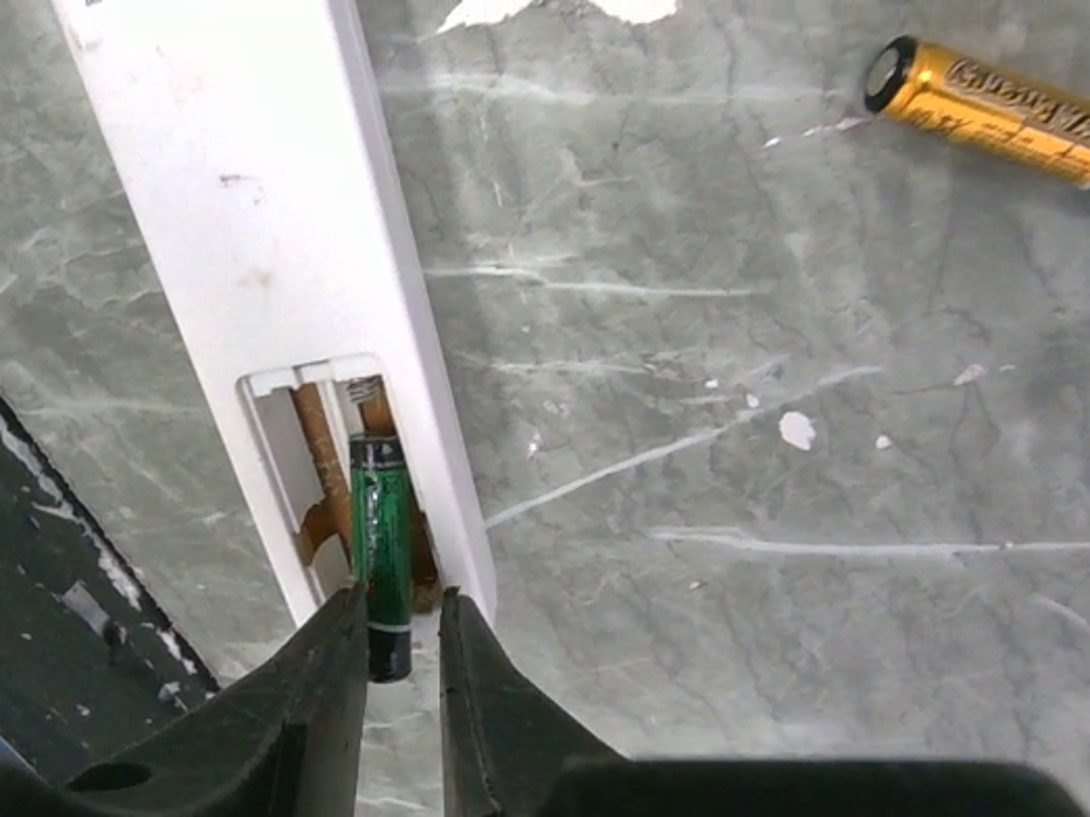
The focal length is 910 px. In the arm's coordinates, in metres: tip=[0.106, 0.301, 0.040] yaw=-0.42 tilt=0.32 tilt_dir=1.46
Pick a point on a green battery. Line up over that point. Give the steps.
Green battery: pixel (378, 463)
Going straight down, the gripper lands at: (404, 591)
Offset right in the picture ≈ -0.005 m
Offset up in the picture ≈ 0.021 m
Picture right, in the arm's axes = (cos(yaw), sin(yaw)) = (cos(-0.42), sin(-0.42)) = (0.913, -0.408)
Picture up, in the arm's axes = (-sin(yaw), cos(yaw)) = (0.408, 0.913)
Move = offset right · picture right + offset up · picture up = -0.005 · (0.913, -0.408) + 0.021 · (0.408, 0.913) = (0.004, 0.021) m
Goal = tip + move = (0.106, 0.301) + (0.004, 0.021) = (0.110, 0.322) m
Length of the move = √(0.004² + 0.021²) = 0.021 m
Lined up before moving (within 0.02 m)? 0.021 ≥ 0.02, so no
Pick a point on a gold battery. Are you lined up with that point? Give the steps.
Gold battery: pixel (930, 88)
Going straight down, the gripper lands at: (404, 591)
Offset right in the picture ≈ 0.071 m
Offset up in the picture ≈ 0.077 m
Picture right, in the arm's axes = (cos(yaw), sin(yaw)) = (cos(-0.42), sin(-0.42)) = (0.913, -0.408)
Picture up, in the arm's axes = (-sin(yaw), cos(yaw)) = (0.408, 0.913)
Move = offset right · picture right + offset up · picture up = 0.071 · (0.913, -0.408) + 0.077 · (0.408, 0.913) = (0.096, 0.041) m
Goal = tip + move = (0.106, 0.301) + (0.096, 0.041) = (0.202, 0.342) m
Length of the move = √(0.096² + 0.041²) = 0.104 m
Lined up (within 0.02 m)? 0.104 ≥ 0.02, so no
